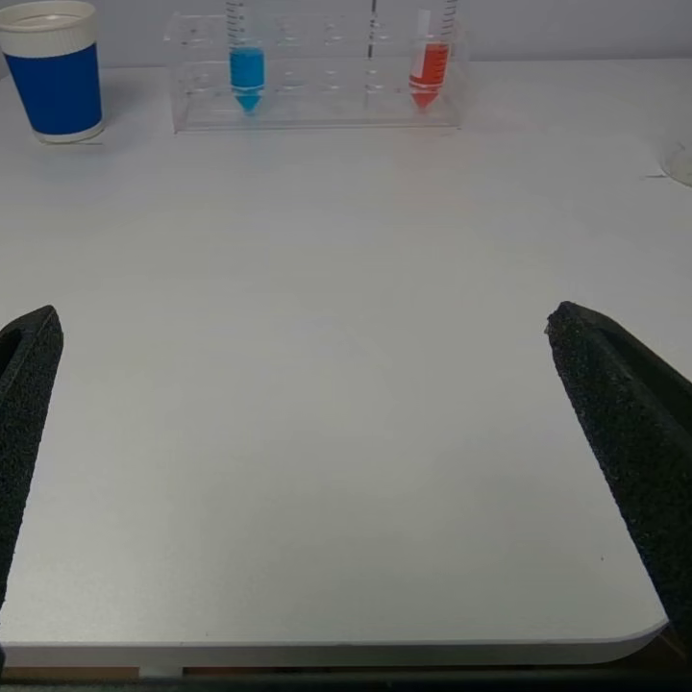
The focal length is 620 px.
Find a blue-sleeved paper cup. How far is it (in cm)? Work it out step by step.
Pixel: (45, 30)
Edges: (12, 75), (97, 67)
Size in the image = √((97 − 12)² + (75 − 67)²) = 85 px
True size ≈ 6.3 cm
Depth = focal length × true size ÷ size in the image = 620 × 6.3 ÷ 85 = 46.0 cm
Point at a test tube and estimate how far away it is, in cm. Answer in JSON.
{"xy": [246, 54], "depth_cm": 50.0}
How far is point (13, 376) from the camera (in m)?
0.096
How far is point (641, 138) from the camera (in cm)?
49.2
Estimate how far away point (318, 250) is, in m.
0.379
